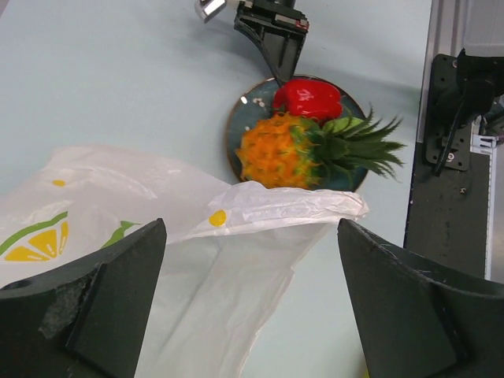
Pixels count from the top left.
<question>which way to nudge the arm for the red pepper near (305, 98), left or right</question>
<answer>Right.</answer>
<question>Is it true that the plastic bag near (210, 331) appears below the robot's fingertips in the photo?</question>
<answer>Yes.</answer>
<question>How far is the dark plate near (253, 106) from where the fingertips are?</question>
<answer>13.6 in.</answer>
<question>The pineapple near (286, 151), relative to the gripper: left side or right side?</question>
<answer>Right.</answer>
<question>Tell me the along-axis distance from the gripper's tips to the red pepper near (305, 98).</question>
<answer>10.0 in.</answer>
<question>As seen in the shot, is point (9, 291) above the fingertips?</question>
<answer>No.</answer>
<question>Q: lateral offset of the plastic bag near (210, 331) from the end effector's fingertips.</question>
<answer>2.2 in left.</answer>
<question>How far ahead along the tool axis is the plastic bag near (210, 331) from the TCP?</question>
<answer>1.1 in.</answer>
